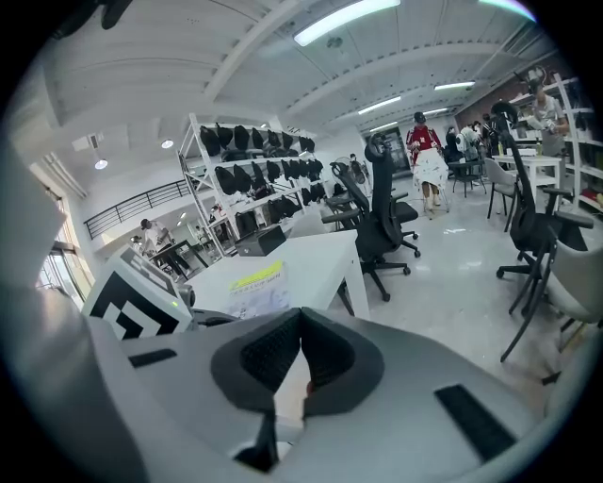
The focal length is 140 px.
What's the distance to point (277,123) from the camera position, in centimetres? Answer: 233.4
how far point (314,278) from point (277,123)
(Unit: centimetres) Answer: 316.1
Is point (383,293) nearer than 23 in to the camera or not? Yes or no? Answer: No
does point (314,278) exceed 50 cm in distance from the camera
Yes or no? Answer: No
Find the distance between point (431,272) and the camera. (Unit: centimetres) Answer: 92.6
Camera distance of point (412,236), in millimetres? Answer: 1471
